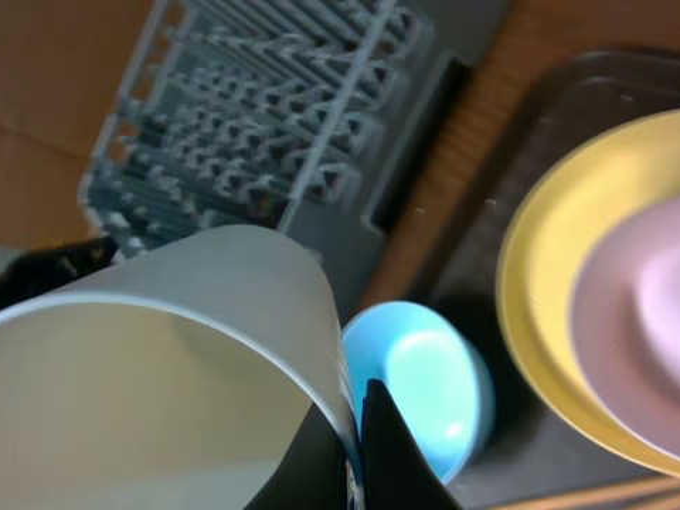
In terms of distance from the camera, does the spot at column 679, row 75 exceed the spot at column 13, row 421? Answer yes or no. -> Yes
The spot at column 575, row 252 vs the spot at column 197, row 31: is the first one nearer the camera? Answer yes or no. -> Yes
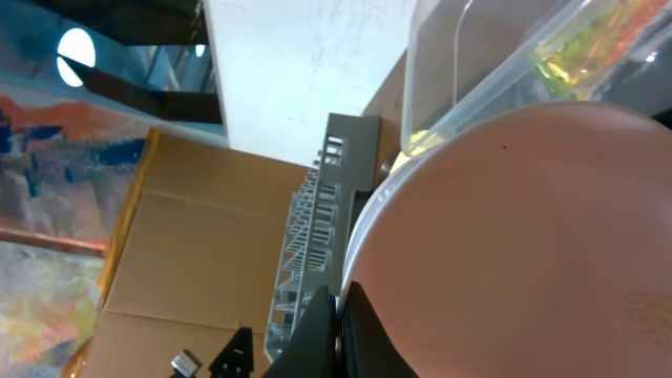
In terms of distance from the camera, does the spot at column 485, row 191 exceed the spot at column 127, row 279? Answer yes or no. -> No
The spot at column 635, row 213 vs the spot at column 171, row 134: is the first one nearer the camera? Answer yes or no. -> Yes
